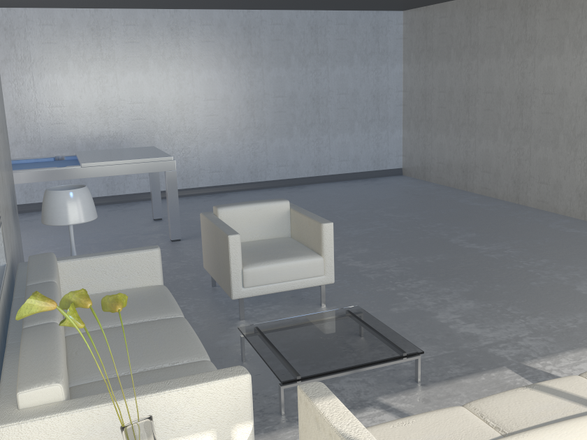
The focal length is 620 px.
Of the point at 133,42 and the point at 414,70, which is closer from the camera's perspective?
the point at 133,42

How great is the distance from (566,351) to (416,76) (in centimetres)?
632

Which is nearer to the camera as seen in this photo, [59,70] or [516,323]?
[516,323]

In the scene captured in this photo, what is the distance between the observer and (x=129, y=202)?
834 cm

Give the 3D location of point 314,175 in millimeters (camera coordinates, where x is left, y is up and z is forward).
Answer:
(-309, 666, 9276)

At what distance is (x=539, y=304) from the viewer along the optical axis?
4240 mm

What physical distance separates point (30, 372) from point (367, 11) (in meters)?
8.11

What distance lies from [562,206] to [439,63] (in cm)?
285

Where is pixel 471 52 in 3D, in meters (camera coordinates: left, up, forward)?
(-2.28, 2.15, 7.92)

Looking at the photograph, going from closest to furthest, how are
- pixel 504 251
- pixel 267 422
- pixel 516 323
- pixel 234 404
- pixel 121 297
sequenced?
pixel 121 297, pixel 234 404, pixel 267 422, pixel 516 323, pixel 504 251

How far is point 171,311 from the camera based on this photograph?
131 inches

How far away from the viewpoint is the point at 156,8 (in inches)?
313

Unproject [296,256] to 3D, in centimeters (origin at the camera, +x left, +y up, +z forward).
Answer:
(-2, -25, 422)

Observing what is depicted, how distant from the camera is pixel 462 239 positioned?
596cm

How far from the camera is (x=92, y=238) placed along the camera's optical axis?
647 centimetres

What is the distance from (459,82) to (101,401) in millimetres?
7260

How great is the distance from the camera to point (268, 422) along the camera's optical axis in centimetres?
291

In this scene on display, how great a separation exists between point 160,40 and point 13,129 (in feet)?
7.08

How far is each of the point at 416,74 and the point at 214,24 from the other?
3043 mm

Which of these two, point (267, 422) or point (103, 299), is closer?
point (103, 299)

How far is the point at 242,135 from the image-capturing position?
28.7 feet

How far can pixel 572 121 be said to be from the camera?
257 inches

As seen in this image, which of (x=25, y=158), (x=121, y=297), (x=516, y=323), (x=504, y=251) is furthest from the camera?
(x=25, y=158)
